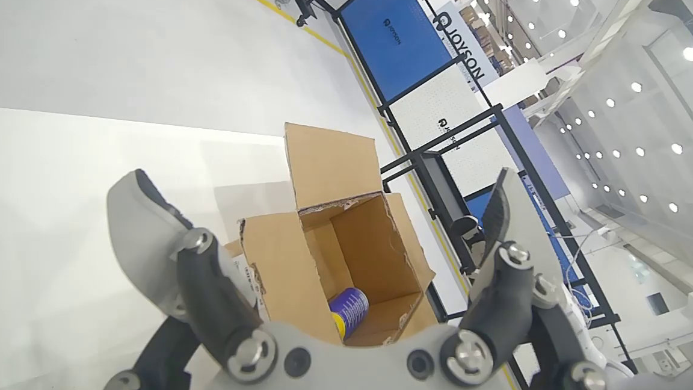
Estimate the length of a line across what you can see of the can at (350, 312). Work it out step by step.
Real span ≈ 6.1 cm
Endpoints: (338, 295), (358, 323)
Span in pixels = √((358 − 338)² + (323 − 295)²) = 34 px
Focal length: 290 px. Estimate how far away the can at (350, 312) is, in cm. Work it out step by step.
Depth = focal length × real span / span in pixels = 290 × 6.1 / 34 = 52.0 cm
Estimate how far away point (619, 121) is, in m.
4.83
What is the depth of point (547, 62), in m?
4.39
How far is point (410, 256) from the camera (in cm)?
61.3
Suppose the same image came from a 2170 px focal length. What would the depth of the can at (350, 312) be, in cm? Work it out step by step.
Depth = focal length × real span / span in pixels = 2170 × 6.1 / 34 = 389.3 cm
